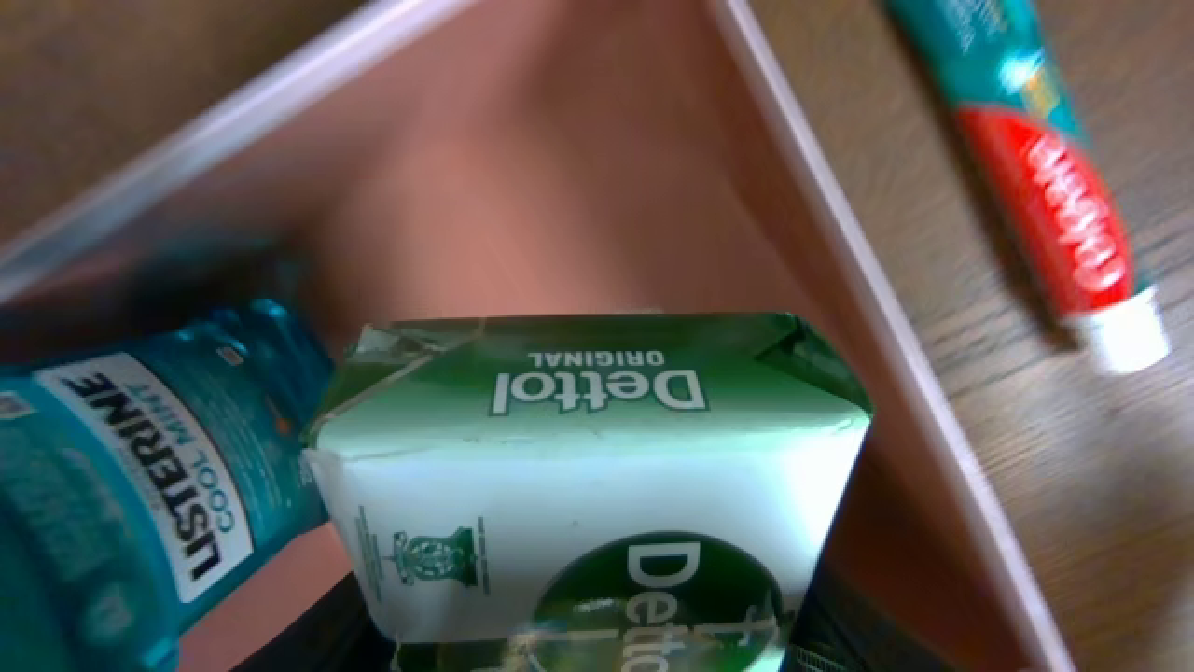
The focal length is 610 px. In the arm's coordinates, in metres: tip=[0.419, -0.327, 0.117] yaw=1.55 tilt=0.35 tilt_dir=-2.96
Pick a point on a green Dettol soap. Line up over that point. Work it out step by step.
Green Dettol soap: pixel (583, 467)
Going straight down, the gripper lands at: (593, 551)
Offset right in the picture: about 0.002 m
Offset up in the picture: about 0.027 m
Picture right, in the arm's axes = (cos(yaw), sin(yaw)) = (cos(1.55), sin(1.55)) = (0.021, 1.000)
Picture up, in the arm's axes = (-sin(yaw), cos(yaw)) = (-1.000, 0.021)
Move = offset right * picture right + offset up * picture up = 0.002 * (0.021, 1.000) + 0.027 * (-1.000, 0.021) = (-0.027, 0.003) m
Target = tip + move = (0.419, -0.327) + (-0.027, 0.003) = (0.392, -0.324) m
Length of the move = sqrt((-0.027)^2 + 0.003^2) = 0.027 m
Lined up to begin with (within 0.02 m)? 0.027 >= 0.02, so no
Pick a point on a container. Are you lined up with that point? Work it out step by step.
Container: pixel (504, 157)
Going straight down, the gripper lands at: (593, 551)
Offset right in the picture: about -0.041 m
Offset up in the picture: about 0.080 m
Picture right, in the arm's axes = (cos(yaw), sin(yaw)) = (cos(1.55), sin(1.55)) = (0.021, 1.000)
Picture up, in the arm's axes = (-sin(yaw), cos(yaw)) = (-1.000, 0.021)
Move = offset right * picture right + offset up * picture up = -0.041 * (0.021, 1.000) + 0.080 * (-1.000, 0.021) = (-0.081, -0.039) m
Target = tip + move = (0.419, -0.327) + (-0.081, -0.039) = (0.338, -0.366) m
Length of the move = sqrt((-0.081)^2 + (-0.039)^2) = 0.090 m
Lined up (within 0.02 m)? 0.090 >= 0.02, so no
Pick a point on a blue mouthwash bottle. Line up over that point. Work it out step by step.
Blue mouthwash bottle: pixel (159, 493)
Going straight down, the gripper lands at: (593, 551)
Offset right in the picture: about -0.097 m
Offset up in the picture: about -0.005 m (as if seen from straight overhead; perspective puts the point's pixel above the landing spot)
Picture right, in the arm's axes = (cos(yaw), sin(yaw)) = (cos(1.55), sin(1.55)) = (0.021, 1.000)
Picture up, in the arm's axes = (-sin(yaw), cos(yaw)) = (-1.000, 0.021)
Move = offset right * picture right + offset up * picture up = -0.097 * (0.021, 1.000) + (-0.005) * (-1.000, 0.021) = (0.003, -0.097) m
Target = tip + move = (0.419, -0.327) + (0.003, -0.097) = (0.422, -0.424) m
Length of the move = sqrt(0.003^2 + (-0.097)^2) = 0.097 m
Lined up to begin with (within 0.02 m)? 0.097 >= 0.02, so no
